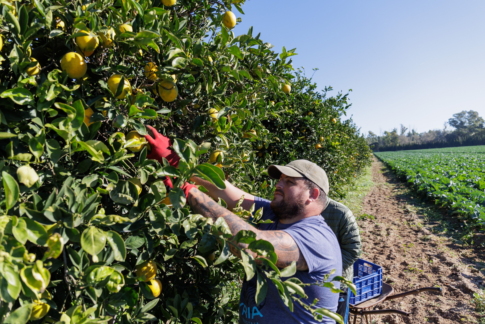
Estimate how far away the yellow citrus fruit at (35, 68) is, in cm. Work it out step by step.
Edges: (35, 58), (29, 76)
Real size ≈ 6.0 cm
Size in the image = √((35 - 29)² + (76 - 58)²) = 19 px
Focal length ≈ 280 px
Distance = focal length × real size / size in the image = 280 × 6.0 / 19 = 88.4 cm
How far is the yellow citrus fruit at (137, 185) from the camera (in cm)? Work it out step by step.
Edges: (128, 178), (140, 193)
Real size ≈ 7.4 cm
Size in the image = √((140 - 128)² + (193 - 178)²) = 19 px
Distance = focal length × real size / size in the image = 280 × 7.4 / 19 = 109.1 cm
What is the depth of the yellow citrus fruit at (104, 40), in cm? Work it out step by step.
Edges: (101, 32), (107, 47)
Real size ≈ 6.1 cm
Size in the image = √((107 - 101)² + (47 - 32)²) = 16 px
Distance = focal length × real size / size in the image = 280 × 6.1 / 16 = 106.8 cm
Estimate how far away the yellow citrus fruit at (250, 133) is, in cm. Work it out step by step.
Edges: (243, 134), (256, 133)
Real size ≈ 9.8 cm
Size in the image = √((256 - 243)² + (134 - 133)²) = 13 px
Distance = focal length × real size / size in the image = 280 × 9.8 / 13 = 211.1 cm
